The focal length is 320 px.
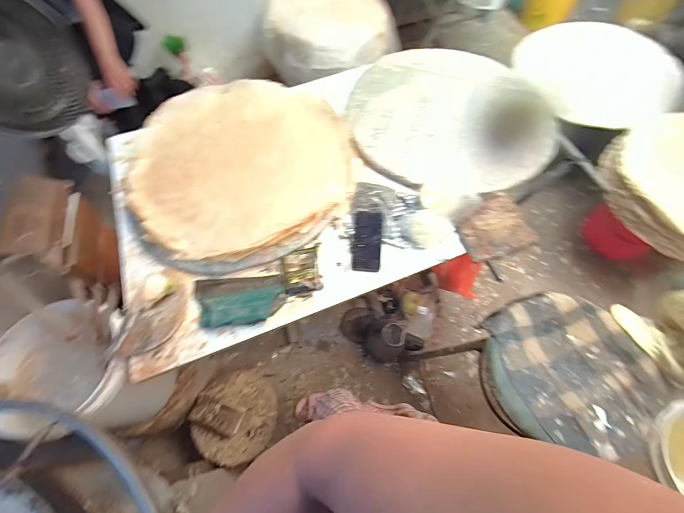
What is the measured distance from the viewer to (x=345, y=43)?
1539 millimetres

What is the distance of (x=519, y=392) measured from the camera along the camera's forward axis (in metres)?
0.683

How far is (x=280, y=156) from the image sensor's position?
0.915 metres

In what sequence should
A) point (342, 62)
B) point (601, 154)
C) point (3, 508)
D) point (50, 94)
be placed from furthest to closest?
point (342, 62)
point (601, 154)
point (50, 94)
point (3, 508)

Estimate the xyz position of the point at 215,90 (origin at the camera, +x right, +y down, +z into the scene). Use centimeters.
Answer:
(-41.3, -53.9, 104.7)

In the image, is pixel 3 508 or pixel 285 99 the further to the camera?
pixel 285 99

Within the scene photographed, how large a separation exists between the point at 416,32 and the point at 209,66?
133.0cm

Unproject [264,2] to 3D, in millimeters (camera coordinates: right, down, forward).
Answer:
(-430, -1403, 1784)

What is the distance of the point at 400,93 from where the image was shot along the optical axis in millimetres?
1054

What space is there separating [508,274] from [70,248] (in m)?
1.764

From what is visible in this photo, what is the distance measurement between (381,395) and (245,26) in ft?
6.772

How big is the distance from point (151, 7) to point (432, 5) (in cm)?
157.2

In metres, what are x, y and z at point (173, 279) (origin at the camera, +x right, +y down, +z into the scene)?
(-0.409, 0.057, 0.782)

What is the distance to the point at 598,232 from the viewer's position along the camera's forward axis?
142.4 cm

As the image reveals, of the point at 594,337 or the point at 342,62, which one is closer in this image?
the point at 594,337

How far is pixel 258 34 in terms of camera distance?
166.1cm

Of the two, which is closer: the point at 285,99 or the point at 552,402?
the point at 552,402

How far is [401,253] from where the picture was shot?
79.8cm

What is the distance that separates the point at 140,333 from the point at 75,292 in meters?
0.179

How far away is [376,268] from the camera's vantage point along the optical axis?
77.9 cm

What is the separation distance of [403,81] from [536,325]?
0.868 m

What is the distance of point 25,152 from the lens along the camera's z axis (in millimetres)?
1459

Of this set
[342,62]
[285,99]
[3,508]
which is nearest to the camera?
[3,508]
